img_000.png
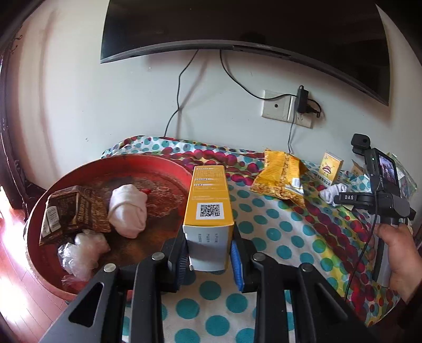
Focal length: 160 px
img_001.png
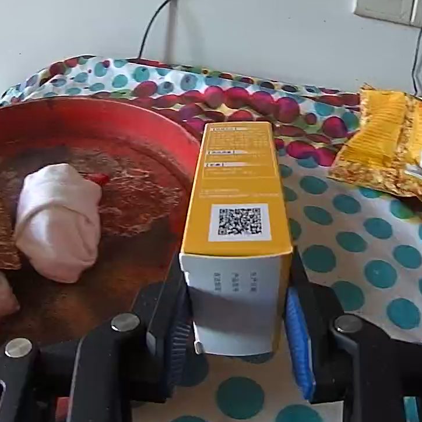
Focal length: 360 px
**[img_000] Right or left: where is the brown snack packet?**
right

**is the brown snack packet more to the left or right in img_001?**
right

